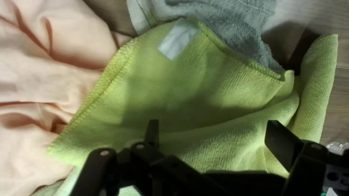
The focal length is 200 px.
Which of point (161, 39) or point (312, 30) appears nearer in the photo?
point (161, 39)

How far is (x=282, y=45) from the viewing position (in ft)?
0.798

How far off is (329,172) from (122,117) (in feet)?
0.468

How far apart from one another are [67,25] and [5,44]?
4.4cm

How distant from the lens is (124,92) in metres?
0.167

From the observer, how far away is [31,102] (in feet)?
0.528

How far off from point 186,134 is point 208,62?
0.068 meters

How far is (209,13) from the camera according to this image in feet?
0.588

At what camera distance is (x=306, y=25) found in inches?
9.35

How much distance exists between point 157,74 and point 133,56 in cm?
2.4

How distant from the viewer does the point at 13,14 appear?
0.152m

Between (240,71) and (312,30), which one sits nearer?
(240,71)

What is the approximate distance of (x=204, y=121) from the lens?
0.580 ft

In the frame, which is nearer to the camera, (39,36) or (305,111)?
(39,36)

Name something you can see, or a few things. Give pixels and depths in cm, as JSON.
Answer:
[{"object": "yellow-green cloth", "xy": [185, 92], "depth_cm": 17.8}]

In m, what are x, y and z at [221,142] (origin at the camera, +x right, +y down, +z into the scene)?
(0.035, 0.033, 0.151)

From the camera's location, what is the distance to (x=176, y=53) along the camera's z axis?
0.557 feet

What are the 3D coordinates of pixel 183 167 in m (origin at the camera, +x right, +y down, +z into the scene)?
(0.004, 0.031, 0.090)
